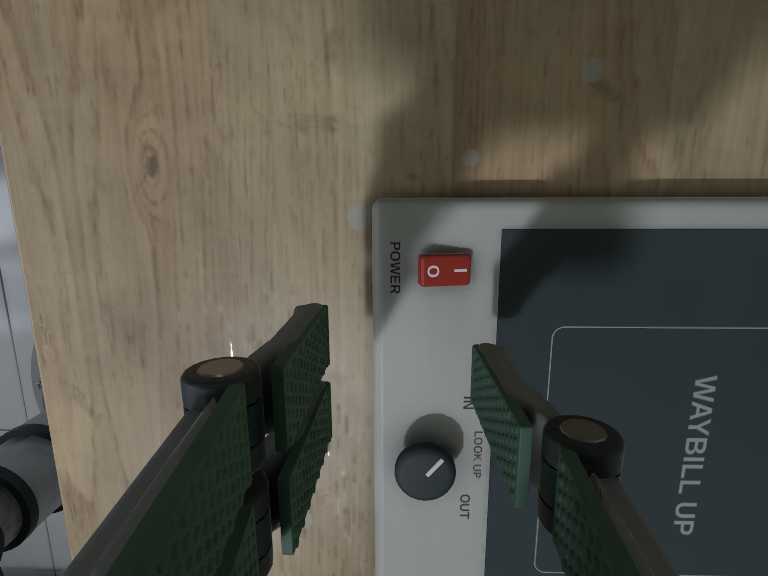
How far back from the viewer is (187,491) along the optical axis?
74 mm

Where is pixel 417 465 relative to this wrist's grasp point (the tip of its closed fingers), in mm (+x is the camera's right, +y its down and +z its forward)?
(11, 50, 61)

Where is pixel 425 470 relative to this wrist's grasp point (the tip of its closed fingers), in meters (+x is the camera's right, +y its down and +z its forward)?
(0.015, 0.052, 0.061)

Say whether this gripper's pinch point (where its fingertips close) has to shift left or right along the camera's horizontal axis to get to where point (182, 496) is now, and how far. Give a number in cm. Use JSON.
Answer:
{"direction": "left", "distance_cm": 3.8}

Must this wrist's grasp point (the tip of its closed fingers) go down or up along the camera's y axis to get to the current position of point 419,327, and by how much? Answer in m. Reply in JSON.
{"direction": "up", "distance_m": 0.020}

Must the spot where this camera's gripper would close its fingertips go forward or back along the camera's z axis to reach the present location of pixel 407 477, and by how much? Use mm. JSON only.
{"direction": "forward", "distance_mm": 62}

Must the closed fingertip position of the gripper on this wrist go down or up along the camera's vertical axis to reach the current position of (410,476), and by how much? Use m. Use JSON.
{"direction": "down", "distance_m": 0.056}

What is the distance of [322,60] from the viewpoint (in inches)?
9.12

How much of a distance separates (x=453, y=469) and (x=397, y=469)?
1.13 inches

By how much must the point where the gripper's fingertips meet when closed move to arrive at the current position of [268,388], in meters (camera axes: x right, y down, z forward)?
(-0.040, -0.011, -0.037)

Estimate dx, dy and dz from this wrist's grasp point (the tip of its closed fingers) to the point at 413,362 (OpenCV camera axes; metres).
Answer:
(0.009, -0.001, 0.071)

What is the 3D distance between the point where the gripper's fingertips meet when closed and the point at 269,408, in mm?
54

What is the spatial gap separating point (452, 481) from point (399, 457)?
30mm

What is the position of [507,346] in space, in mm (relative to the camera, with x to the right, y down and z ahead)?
(65, 31, 237)

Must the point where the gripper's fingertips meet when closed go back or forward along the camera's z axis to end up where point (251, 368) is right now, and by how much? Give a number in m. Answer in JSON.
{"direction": "back", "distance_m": 0.053}

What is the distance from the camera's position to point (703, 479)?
24.9cm

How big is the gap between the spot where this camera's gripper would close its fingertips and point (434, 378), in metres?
0.076

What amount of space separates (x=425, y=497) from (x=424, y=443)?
28 mm

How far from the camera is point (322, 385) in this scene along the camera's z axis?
18.8cm

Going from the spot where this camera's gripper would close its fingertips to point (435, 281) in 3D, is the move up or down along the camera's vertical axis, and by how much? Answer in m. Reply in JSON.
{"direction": "up", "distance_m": 0.044}
